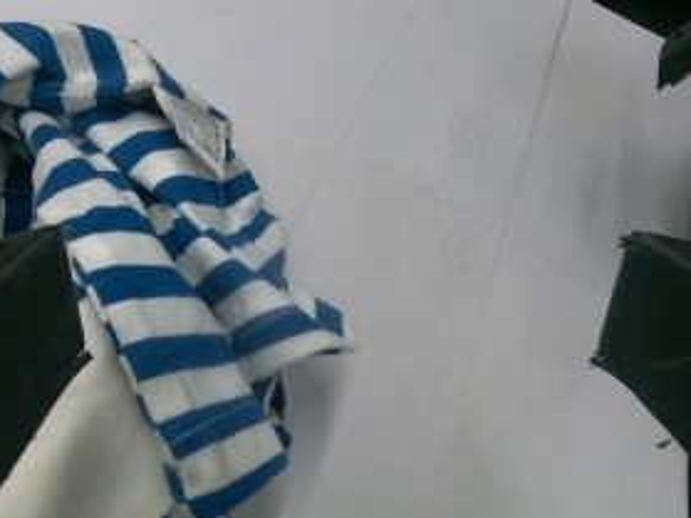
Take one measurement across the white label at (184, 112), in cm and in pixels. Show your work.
True size ≈ 2.8 cm
Edges: (159, 87), (223, 152)
Size in pixels = √((223 − 159)² + (152 − 87)²) = 91 px
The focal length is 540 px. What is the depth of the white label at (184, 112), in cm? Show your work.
Distance from the camera = focal length × true size / size in pixels = 540 × 2.8 / 91 = 16.6 cm
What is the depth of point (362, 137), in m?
0.268
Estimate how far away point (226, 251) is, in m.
0.153
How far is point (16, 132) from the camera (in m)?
0.167
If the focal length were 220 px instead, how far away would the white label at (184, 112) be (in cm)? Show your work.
Distance from the camera = focal length × true size / size in pixels = 220 × 2.8 / 91 = 6.8 cm
